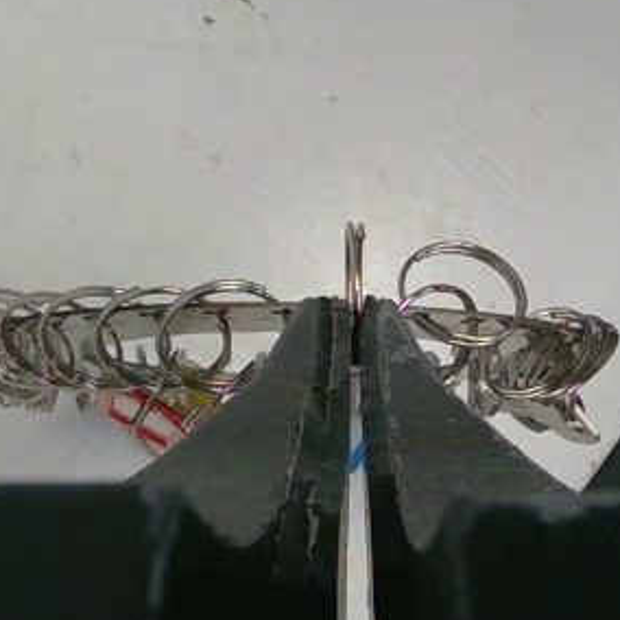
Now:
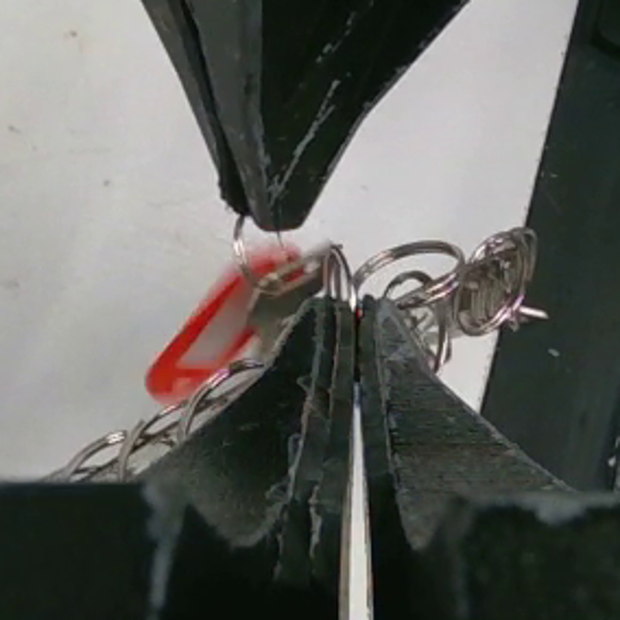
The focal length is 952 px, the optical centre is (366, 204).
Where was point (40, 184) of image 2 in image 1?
[272, 77]
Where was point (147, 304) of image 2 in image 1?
[328, 225]
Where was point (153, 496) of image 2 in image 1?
on the gripper
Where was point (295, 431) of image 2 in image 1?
on the gripper
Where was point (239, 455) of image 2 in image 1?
on the gripper
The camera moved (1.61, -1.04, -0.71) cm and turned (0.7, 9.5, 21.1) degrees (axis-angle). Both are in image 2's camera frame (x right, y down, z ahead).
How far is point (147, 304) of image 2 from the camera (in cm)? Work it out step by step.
Same point in image 1: (328, 225)
Lens distortion: small
With the camera's turn undone = (328, 225) rotated by (-0.7, -9.5, -21.1) degrees = (184, 279)
Disparity in x = 184 - 147 = 37 px
Pixels from centre = 184 - 366 = -182 px
Depth = (focal length · move right - pixels from centre · move ahead) / disparity = (952 · 1.61 - (-182) · (-0.71)) / 37 = (1532.72 - 129.22) / 37 = 1403.5 / 37 = 37.9 cm
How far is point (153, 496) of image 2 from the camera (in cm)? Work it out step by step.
Same point in image 1: it moves with the camera, so can't triangulate
Depth by eye ≈ 3.5 cm
